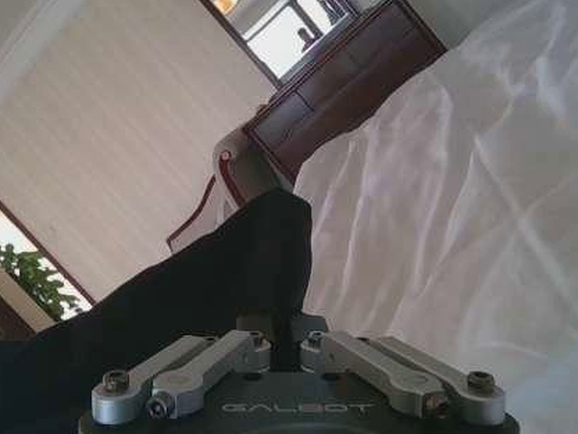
**Estimate how far from the lens pixel (x=321, y=153) is.
A: 1.61 meters
B: 3.06 meters**
A

**How much is the distance from pixel (x=228, y=56) to pixel (x=450, y=82)?
A: 2.63 meters
B: 1.83 meters**
A

**Between pixel (x=568, y=249) and pixel (x=298, y=135), which is further from where the shot was taken?
A: pixel (x=298, y=135)
B: pixel (x=568, y=249)**
A

**Give the depth of pixel (x=142, y=81) relative to the camera.
A: 0.72 meters
B: 1.25 meters
C: 2.15 meters
D: 3.70 meters**
D

**Pixel (x=228, y=56) vs pixel (x=450, y=82): is the first one farther from the camera?
A: No
B: Yes**
B

**Next, the distance between pixel (x=321, y=153) and pixel (x=142, y=81).
A: 1.43 meters
B: 0.48 meters
C: 2.48 meters
D: 0.83 meters**
C

**Check whether the distance from the camera to pixel (x=168, y=128) exceeds 8.4 meters.
A: Yes
B: No**
B

**How long would a straight line from pixel (x=168, y=128) to pixel (x=568, y=249) be?
A: 3.62 meters
B: 1.86 meters
C: 7.02 meters**
A

